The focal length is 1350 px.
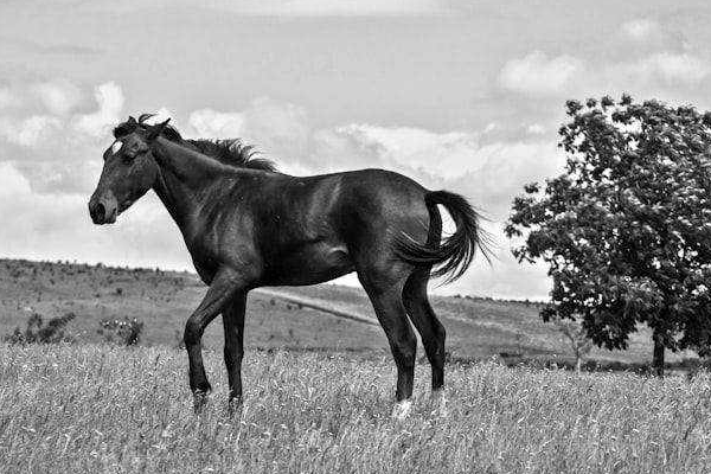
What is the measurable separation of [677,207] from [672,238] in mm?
961

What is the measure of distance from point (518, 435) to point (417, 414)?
5.99ft

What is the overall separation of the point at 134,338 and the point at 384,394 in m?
30.1

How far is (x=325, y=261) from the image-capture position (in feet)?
46.4

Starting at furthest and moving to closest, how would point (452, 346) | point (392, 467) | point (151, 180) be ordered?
point (452, 346) → point (151, 180) → point (392, 467)

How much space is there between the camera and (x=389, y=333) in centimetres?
1377

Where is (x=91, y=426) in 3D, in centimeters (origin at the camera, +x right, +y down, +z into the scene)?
(-246, 176, 1279)

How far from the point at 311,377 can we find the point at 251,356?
19.1 ft

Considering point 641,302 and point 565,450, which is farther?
point 641,302

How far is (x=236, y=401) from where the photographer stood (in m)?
13.8

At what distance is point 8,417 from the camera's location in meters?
12.9

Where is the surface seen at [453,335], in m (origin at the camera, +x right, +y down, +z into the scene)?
(5.60, 5.66, 77.54)

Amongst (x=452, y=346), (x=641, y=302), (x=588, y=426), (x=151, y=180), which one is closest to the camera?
(x=588, y=426)

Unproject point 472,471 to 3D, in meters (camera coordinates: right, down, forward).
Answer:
(0.89, 1.79, 10.38)

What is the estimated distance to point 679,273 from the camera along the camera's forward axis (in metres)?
41.6

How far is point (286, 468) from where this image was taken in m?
10.4

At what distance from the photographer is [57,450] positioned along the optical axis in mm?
10897

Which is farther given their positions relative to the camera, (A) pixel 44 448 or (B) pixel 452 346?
(B) pixel 452 346

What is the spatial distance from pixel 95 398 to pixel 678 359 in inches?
2358

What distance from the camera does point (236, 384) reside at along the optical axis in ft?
46.6

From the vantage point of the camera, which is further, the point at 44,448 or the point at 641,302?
the point at 641,302

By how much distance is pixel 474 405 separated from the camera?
47.0ft

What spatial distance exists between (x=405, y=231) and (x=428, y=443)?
3.18 metres
